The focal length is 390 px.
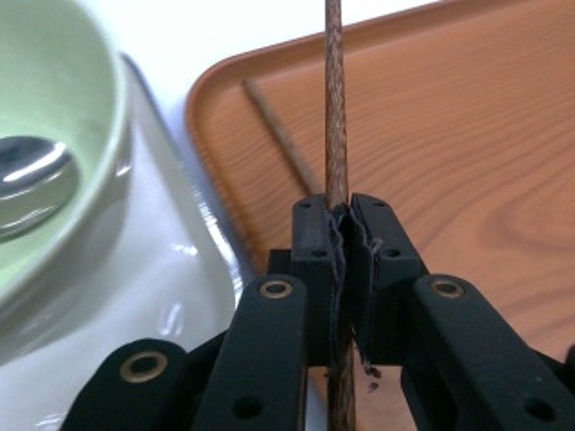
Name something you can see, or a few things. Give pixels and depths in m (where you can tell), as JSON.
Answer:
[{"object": "pale green round bowl", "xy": [31, 108], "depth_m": 0.139}, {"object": "thin brown textured chopstick", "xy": [335, 108]}]

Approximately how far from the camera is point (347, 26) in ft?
0.63

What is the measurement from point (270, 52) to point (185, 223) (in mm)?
88

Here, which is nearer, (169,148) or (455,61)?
(169,148)

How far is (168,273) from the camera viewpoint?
0.457ft

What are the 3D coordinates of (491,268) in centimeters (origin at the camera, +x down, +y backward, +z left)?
(2.1, -15.0, -8.0)

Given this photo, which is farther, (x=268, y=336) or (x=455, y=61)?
(x=455, y=61)

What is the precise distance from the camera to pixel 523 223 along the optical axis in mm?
161

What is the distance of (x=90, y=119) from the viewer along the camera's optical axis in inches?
5.13

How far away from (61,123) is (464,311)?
0.14 meters

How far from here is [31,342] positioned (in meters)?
0.13

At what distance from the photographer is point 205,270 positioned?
141mm

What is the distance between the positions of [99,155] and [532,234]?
0.562 feet

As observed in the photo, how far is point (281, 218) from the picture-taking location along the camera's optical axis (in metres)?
0.15

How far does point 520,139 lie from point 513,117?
0.01 metres

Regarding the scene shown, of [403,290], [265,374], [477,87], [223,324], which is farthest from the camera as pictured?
[477,87]

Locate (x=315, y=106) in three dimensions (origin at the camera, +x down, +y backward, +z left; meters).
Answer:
(-0.049, -0.178, -0.013)

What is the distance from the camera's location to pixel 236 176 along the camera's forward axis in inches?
6.21
